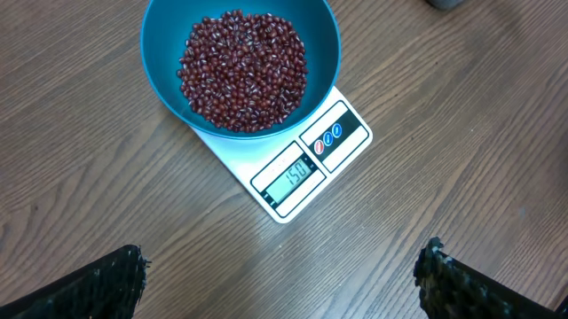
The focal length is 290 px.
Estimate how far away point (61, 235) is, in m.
0.292
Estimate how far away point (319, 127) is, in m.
0.323
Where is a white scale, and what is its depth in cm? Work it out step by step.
Pixel: (285, 165)
Endpoints: (238, 179), (339, 90)
Span in pixels = √((339 − 238)² + (179 − 90)²) = 135 px
Physical span ≈ 15.1 cm
Depth = focal length × physical span / span in pixels = 290 × 15.1 / 135 = 32.4 cm
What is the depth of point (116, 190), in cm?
30.6
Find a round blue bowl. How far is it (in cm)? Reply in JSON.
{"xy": [172, 14], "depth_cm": 26.1}
